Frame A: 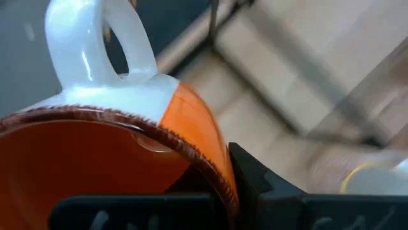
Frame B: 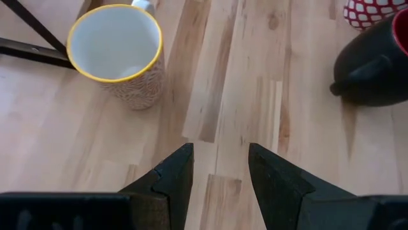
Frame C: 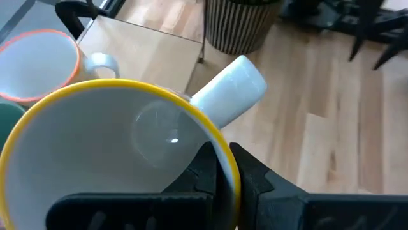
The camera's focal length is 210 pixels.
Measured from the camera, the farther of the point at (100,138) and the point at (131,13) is the point at (131,13).
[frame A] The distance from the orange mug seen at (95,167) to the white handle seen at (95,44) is 7.1 cm.
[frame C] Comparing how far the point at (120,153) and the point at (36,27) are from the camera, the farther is the point at (36,27).
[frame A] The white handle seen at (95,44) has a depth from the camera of 6.7 cm.
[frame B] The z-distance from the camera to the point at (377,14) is 32.7 cm.
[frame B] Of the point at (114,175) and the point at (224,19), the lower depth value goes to the point at (114,175).
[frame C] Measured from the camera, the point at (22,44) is 21.6 cm away.
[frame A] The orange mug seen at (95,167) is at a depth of 11.1 cm.
